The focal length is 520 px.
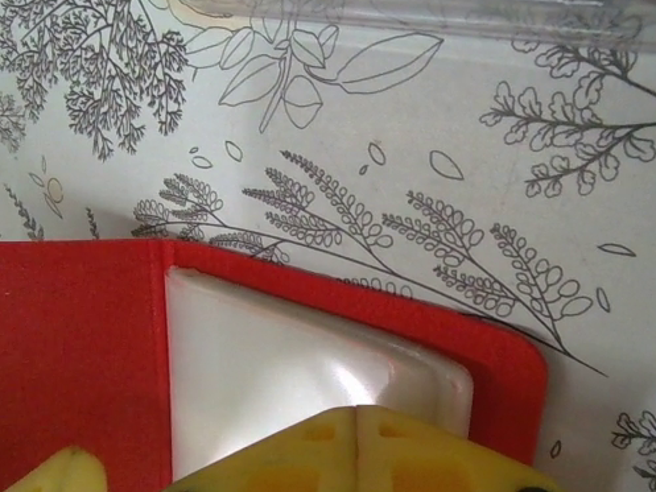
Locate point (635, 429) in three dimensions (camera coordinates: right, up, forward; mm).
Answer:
(48, -28, 77)

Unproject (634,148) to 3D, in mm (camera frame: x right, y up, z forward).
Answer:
(43, 14, 70)

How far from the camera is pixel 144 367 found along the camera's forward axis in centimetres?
12.9

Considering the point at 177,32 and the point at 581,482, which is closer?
the point at 581,482

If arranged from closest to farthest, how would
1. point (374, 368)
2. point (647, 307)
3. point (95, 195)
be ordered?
point (647, 307) < point (374, 368) < point (95, 195)

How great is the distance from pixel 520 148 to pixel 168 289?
3.41 inches

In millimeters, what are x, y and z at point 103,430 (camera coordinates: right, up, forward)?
(-54, -45, 127)

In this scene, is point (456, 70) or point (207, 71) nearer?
point (456, 70)

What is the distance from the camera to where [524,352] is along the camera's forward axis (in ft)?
0.272

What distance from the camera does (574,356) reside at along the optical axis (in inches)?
3.16

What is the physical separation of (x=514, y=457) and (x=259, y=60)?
0.289 feet

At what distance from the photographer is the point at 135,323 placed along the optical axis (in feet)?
0.412

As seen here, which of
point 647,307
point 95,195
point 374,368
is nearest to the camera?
point 647,307

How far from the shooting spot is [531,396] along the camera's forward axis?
8.4 centimetres

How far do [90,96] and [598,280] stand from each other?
0.126 meters

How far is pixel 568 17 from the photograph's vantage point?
2.82 inches

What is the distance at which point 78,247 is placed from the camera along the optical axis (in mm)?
118

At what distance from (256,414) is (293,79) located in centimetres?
7.1

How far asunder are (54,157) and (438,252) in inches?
4.62

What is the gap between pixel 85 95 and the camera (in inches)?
5.36

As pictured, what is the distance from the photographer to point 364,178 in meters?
0.095

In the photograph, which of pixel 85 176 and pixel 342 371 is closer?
pixel 342 371

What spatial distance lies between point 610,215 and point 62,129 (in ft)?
0.453
